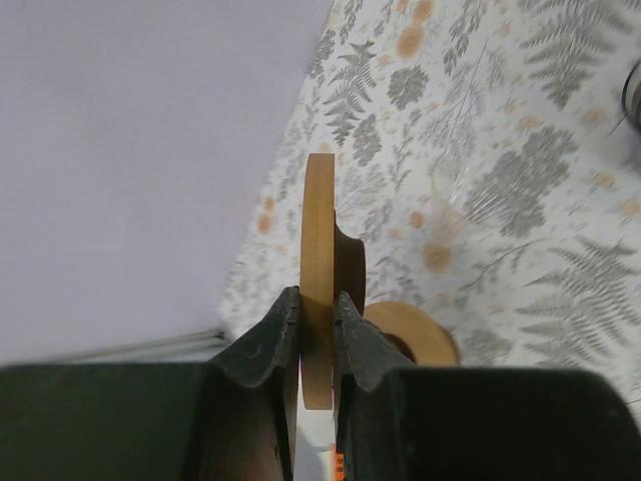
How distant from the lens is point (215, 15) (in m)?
0.526

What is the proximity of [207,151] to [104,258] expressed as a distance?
233 millimetres

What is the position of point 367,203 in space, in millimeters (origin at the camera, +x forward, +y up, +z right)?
(565, 58, 65)

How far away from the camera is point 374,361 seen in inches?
3.04

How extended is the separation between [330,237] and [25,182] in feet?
1.707

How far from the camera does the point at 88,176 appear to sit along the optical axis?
53.1 centimetres

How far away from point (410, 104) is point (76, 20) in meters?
0.408

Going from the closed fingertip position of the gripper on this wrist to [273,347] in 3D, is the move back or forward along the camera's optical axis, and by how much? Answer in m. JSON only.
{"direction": "back", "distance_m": 0.063}

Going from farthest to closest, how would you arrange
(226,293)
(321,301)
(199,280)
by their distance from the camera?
1. (226,293)
2. (199,280)
3. (321,301)

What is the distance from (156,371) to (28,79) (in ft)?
1.801

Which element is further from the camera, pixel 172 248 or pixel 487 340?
pixel 172 248

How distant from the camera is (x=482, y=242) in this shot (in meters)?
0.447

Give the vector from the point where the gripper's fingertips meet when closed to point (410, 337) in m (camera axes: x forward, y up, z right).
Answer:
(0.196, -0.063, 0.080)

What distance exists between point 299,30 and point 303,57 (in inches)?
1.67

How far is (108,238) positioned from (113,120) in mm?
184

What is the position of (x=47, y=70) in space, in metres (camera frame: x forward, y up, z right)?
(0.443, 0.199, -0.314)

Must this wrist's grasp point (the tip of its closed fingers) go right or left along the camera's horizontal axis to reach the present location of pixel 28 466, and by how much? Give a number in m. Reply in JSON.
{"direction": "left", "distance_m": 0.020}

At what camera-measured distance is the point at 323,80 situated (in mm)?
635

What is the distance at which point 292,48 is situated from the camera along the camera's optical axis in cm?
62.4

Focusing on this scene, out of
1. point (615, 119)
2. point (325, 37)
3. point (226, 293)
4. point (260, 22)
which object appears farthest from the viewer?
point (226, 293)

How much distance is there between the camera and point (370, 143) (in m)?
0.563

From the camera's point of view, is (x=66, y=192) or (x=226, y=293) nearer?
(x=66, y=192)

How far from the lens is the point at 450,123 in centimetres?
47.8

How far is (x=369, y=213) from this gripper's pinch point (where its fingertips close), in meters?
0.423

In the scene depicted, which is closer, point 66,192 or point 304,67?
point 66,192

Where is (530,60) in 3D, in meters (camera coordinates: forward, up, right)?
(0.414, 0.197, 0.223)

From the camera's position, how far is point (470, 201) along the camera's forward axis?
45.8 cm
